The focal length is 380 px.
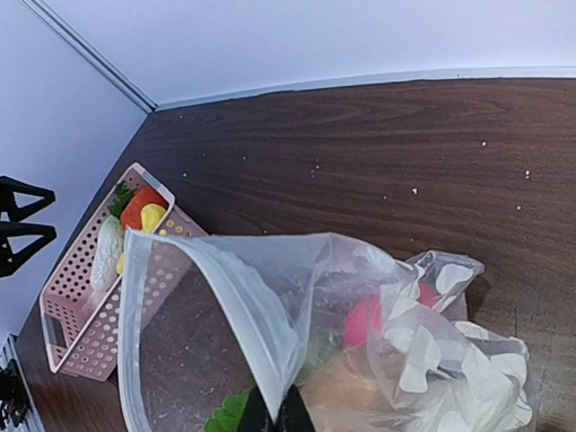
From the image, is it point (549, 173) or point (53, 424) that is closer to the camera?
point (549, 173)

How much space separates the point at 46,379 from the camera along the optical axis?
57.2cm

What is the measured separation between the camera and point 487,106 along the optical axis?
359mm

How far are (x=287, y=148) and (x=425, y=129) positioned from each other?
0.19 meters

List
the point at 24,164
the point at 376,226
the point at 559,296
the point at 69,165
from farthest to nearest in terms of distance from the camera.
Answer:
the point at 69,165
the point at 24,164
the point at 376,226
the point at 559,296

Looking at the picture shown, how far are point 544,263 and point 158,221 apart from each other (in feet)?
1.32

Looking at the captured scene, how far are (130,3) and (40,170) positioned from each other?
0.47 meters

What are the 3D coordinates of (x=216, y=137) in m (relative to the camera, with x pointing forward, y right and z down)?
(0.644, -0.124, -0.136)

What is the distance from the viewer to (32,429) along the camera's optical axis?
0.52 m

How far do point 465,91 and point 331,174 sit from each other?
0.18m

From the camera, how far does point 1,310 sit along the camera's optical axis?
2.499 feet

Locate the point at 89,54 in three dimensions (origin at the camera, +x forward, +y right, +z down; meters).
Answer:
(0.821, -0.502, -0.406)

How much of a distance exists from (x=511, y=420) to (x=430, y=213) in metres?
0.20

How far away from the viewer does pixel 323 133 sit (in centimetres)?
48.8

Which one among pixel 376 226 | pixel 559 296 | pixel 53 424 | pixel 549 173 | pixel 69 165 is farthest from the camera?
pixel 69 165

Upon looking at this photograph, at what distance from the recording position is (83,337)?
1.384ft

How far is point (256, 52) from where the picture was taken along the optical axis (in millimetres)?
580

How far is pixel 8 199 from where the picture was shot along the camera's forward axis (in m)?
0.40

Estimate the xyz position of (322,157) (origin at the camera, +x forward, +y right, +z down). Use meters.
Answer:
(0.466, 0.042, -0.072)

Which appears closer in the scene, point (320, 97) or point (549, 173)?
point (549, 173)

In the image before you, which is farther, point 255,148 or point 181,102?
point 181,102

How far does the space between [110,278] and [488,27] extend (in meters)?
0.63

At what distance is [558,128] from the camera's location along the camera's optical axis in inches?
11.72
